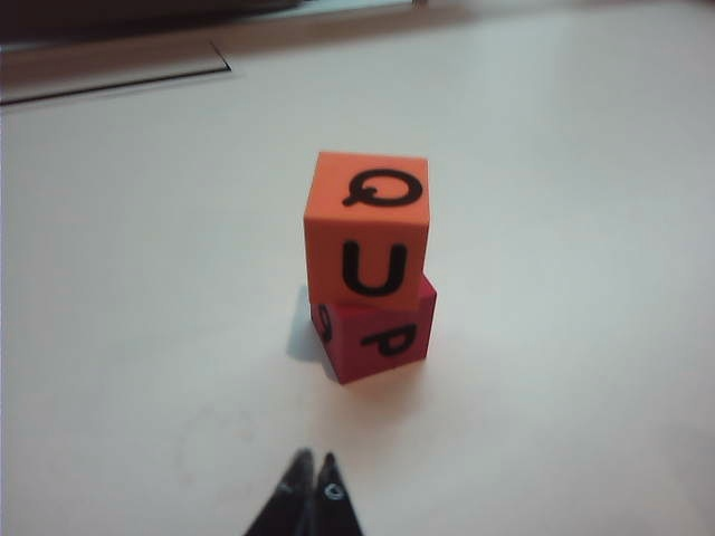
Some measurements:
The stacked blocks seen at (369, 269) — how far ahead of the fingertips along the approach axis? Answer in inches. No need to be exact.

5 in.

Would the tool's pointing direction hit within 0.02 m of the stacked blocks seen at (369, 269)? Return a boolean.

False

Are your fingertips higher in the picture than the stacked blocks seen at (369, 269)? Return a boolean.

False.

